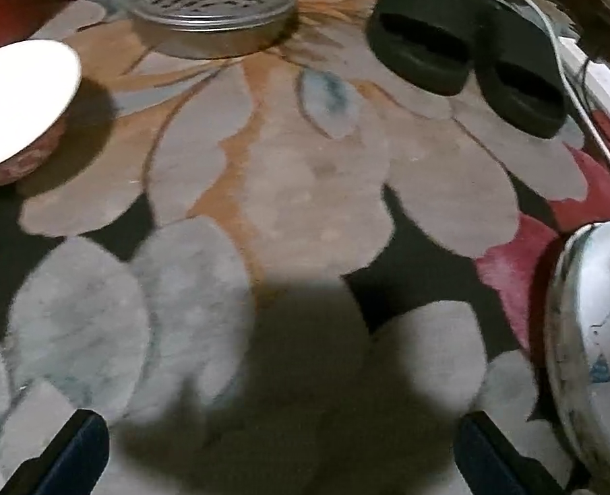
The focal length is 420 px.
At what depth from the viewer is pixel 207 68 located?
0.281 meters

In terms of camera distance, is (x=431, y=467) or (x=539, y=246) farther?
(x=539, y=246)

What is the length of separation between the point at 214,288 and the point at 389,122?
175 mm

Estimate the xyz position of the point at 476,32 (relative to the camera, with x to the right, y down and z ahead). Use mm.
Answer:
(152, -194, 312)

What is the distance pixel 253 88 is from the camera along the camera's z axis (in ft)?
0.913

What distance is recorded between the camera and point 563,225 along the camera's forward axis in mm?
284

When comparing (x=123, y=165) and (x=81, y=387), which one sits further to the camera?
(x=123, y=165)

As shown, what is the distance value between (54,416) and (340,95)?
274mm

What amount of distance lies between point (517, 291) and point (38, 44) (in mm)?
350

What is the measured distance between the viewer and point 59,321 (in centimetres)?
18.4

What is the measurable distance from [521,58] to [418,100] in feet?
0.391

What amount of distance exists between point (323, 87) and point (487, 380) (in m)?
0.227

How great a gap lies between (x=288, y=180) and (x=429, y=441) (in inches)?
6.60

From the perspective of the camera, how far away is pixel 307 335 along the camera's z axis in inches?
8.12

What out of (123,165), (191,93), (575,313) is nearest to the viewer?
(575,313)

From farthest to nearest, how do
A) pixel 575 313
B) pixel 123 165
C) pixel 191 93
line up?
1. pixel 191 93
2. pixel 123 165
3. pixel 575 313

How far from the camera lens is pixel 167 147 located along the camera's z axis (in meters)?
0.243

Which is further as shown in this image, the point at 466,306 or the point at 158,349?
the point at 466,306

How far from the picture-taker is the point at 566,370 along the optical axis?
188 millimetres

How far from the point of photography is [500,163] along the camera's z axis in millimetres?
296

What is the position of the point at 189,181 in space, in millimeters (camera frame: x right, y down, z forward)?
(-67, -39, 234)

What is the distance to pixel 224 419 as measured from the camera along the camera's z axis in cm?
18.0

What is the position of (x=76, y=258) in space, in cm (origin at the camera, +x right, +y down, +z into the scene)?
(-12.3, 0.3, 20.0)
